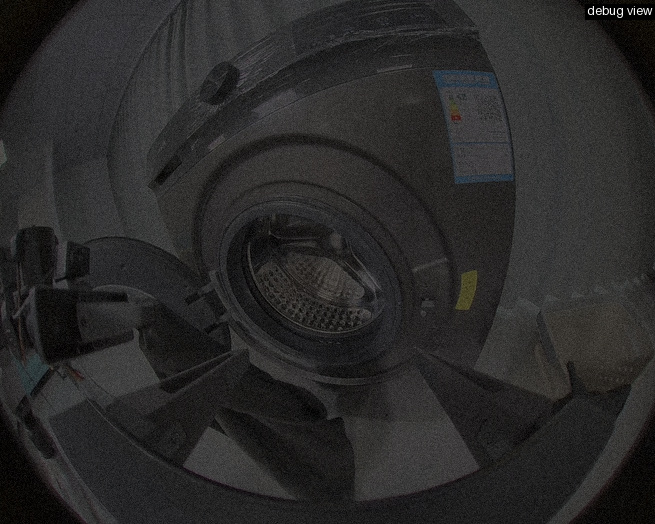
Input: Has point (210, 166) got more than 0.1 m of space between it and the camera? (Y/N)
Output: Y.
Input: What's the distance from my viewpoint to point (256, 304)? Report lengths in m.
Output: From where the picture was taken, point (256, 304) is about 0.381 m away.
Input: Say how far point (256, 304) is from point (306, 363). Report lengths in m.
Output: The real-world distance between point (256, 304) and point (306, 363) is approximately 0.173 m.
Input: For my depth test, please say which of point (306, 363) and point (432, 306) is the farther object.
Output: Comparing how far point (306, 363) and point (432, 306) are from the camera, the farther is point (306, 363).
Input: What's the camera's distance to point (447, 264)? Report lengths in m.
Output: The camera is separated from point (447, 264) by 0.175 m.
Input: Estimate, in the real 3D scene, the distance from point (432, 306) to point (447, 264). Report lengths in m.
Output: The estimated distance from point (447, 264) to point (432, 306) is 0.061 m.
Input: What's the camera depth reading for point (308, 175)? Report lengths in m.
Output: Along the camera's viewing axis, point (308, 175) is 0.185 m out.
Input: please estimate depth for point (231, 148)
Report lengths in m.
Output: Point (231, 148) appears at a camera distance of 0.184 m.
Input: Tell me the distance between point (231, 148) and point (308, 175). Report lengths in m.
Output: A straight line from point (231, 148) to point (308, 175) would be 0.111 m long.
